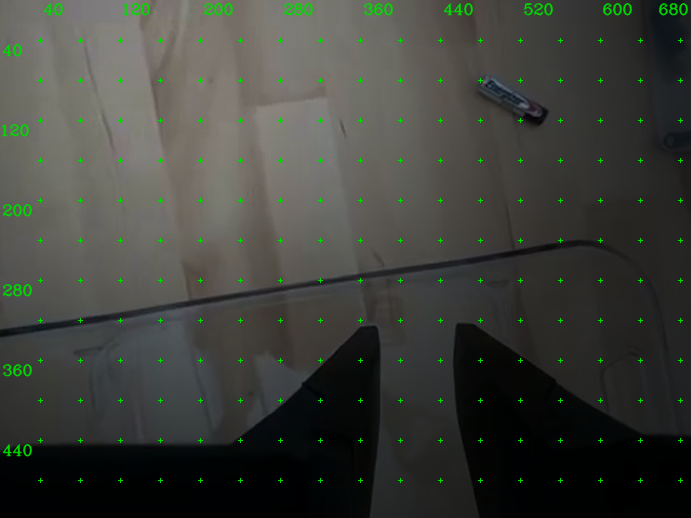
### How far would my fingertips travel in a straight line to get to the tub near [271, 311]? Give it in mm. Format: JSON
{"result_mm": 157}

